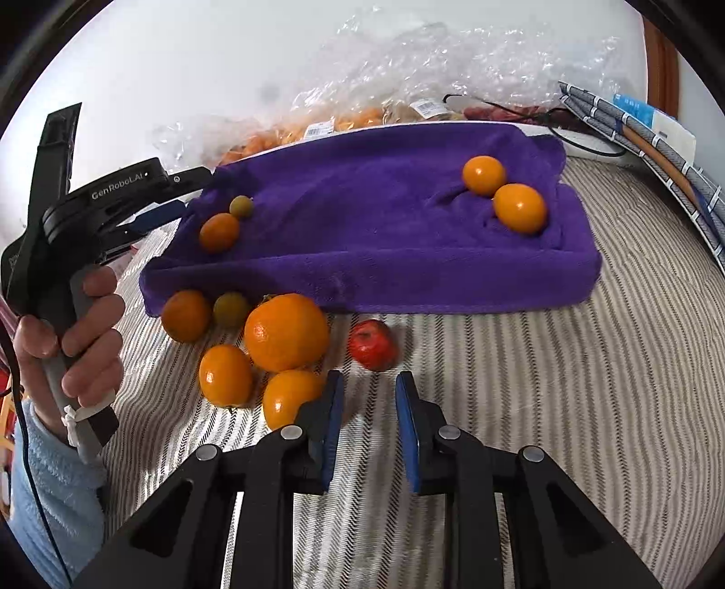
Operator: Suppose the image were accidentally flipped left-to-right. On which side of centre would the small orange at (519, 207) then be, left or right?
Robot: left
Operator: Which half, bottom or top, does the small orange at (519, 207) occupy after the frame is given a three-quarter turn anticlockwise?
Robot: bottom
